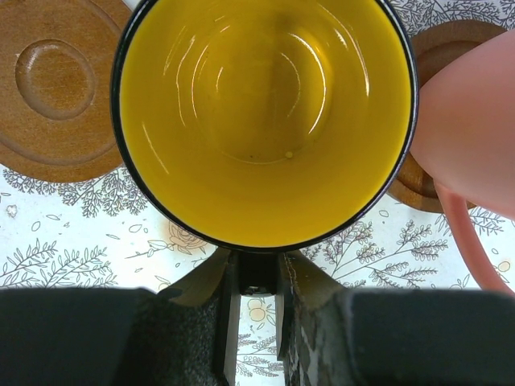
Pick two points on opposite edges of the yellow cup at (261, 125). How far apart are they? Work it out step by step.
Real size ≈ 8.6 cm
Endpoints: (113, 125), (414, 125)
Apparent size = 414 - 113 = 301 px
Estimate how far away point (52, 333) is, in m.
0.032
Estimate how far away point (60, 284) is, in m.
0.199
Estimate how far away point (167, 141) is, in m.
0.111
